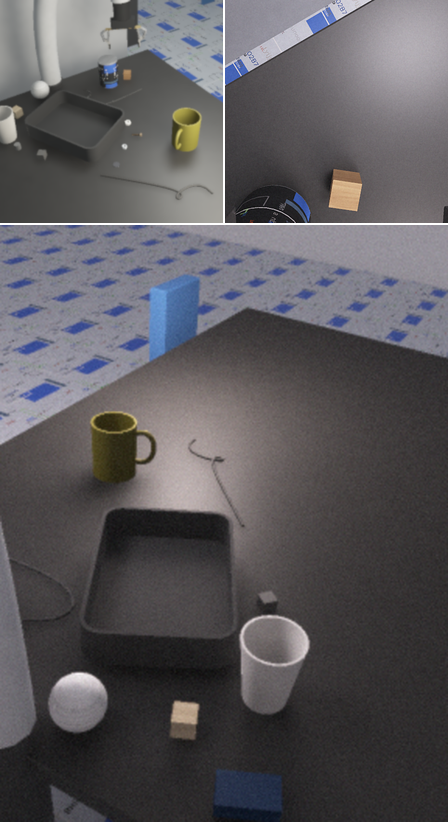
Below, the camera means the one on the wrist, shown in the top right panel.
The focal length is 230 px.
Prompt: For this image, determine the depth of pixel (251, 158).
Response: The camera is 23.6cm from pixel (251, 158).

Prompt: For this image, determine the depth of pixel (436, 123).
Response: The camera is 23.1cm from pixel (436, 123).

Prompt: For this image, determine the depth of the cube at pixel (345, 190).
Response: The camera is 21.2cm from the cube at pixel (345, 190).

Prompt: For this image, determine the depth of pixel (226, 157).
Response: The camera is 23.6cm from pixel (226, 157).

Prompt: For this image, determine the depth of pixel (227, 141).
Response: The camera is 23.4cm from pixel (227, 141).

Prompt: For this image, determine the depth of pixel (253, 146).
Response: The camera is 23.4cm from pixel (253, 146).

